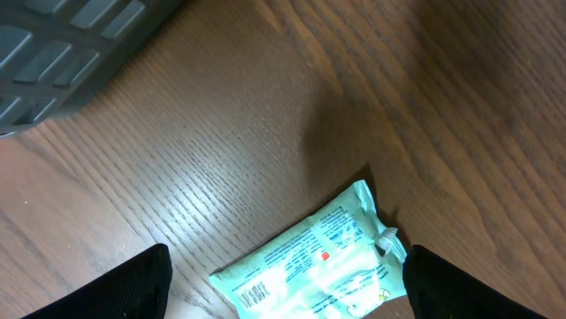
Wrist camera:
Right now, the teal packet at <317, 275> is 112 millimeters from the gripper tips.
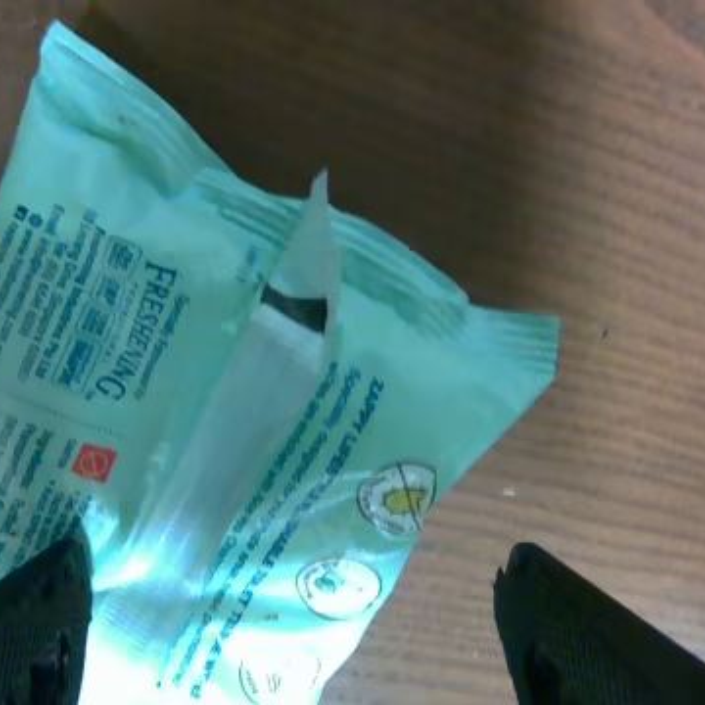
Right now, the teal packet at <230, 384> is 32 millimeters from the gripper tips.
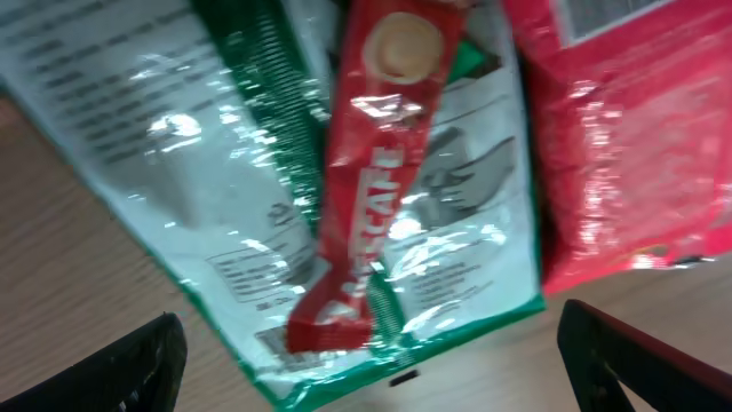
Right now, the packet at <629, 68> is 105 millimeters from the gripper tips.
